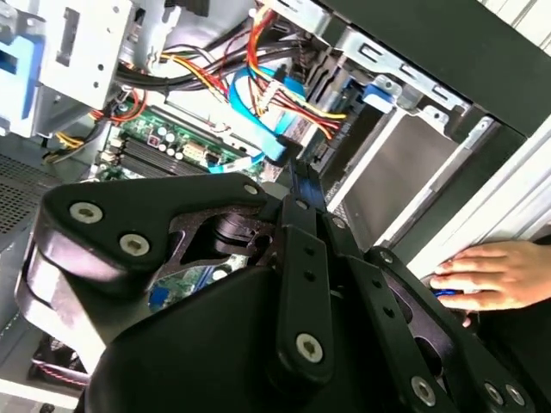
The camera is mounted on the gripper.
Q: Say the depth of the surface at x=195, y=177.
A: 4.1 inches
Q: depth check: the surface at x=212, y=86 vs the surface at x=66, y=188, which is farther
A: The surface at x=212, y=86
Q: Camera distance of the surface at x=436, y=210?
A: 8.4 inches
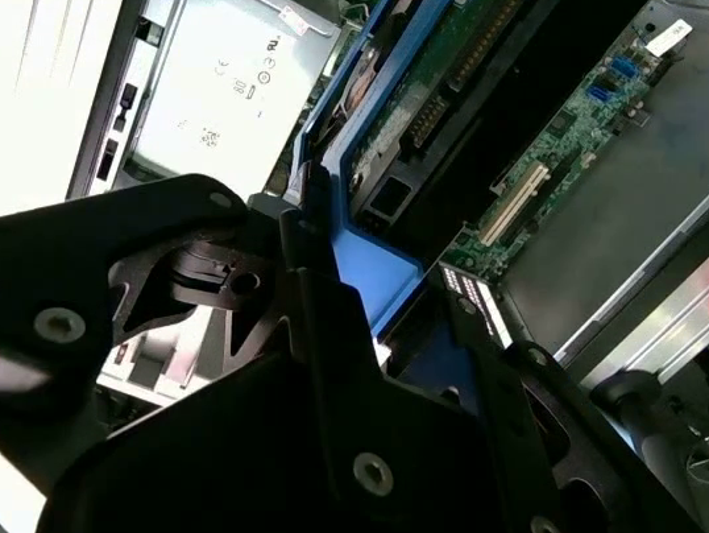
Q: Say the depth of the surface at x=471, y=7.
A: 5.0 inches
Q: depth check: the surface at x=642, y=242 vs the surface at x=513, y=310, which is farther
A: The surface at x=513, y=310
Q: Camera distance of the surface at x=425, y=125?
A: 5.1 inches
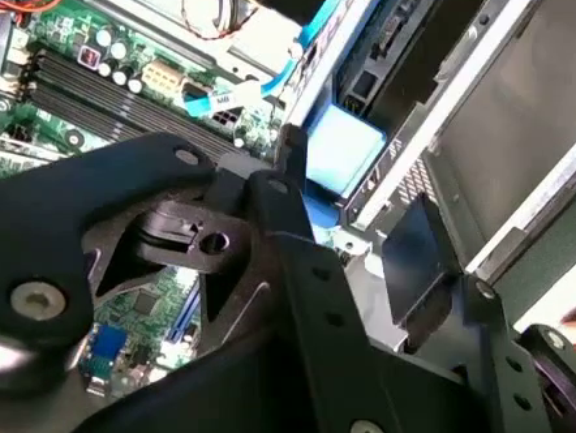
Q: Say the depth of the surface at x=387, y=179.
A: 7.0 inches
Q: depth check: the surface at x=48, y=11 vs the surface at x=458, y=230, which is farther
A: The surface at x=48, y=11
Q: Camera distance of the surface at x=12, y=295?
A: 2.6 inches
